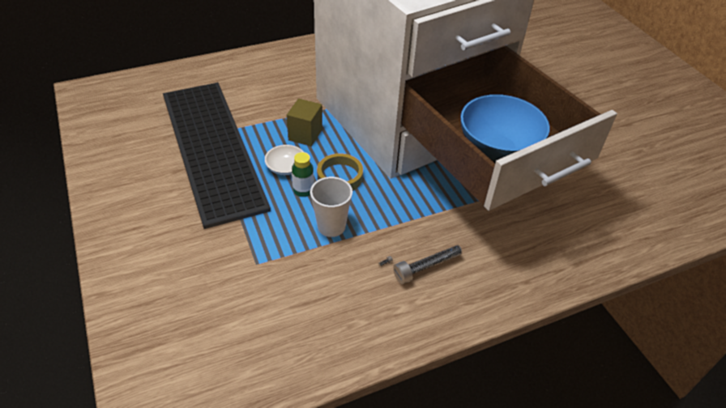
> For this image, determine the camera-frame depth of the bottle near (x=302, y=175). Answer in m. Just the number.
1.14
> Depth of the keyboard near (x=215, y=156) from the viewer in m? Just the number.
1.23
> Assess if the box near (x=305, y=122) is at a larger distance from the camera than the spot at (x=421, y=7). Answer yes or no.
Yes
